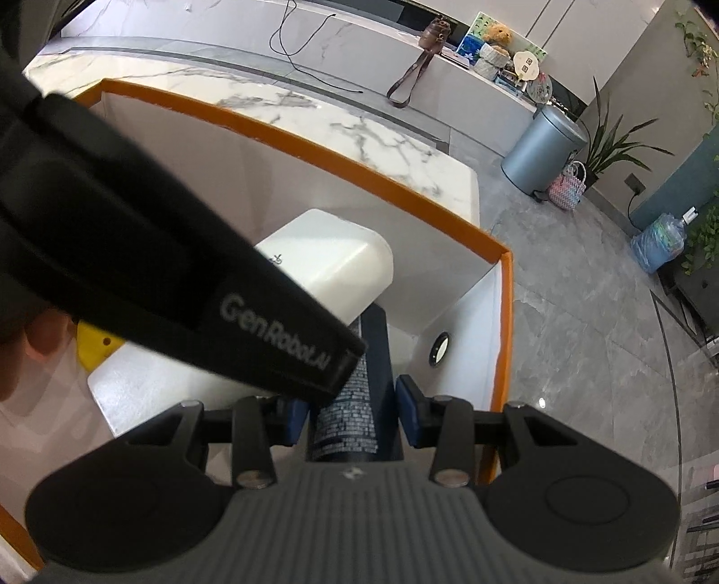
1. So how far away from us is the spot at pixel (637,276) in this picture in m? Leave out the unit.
1.48
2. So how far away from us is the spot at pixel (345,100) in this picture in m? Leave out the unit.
1.25
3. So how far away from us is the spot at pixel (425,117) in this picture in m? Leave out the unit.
1.39
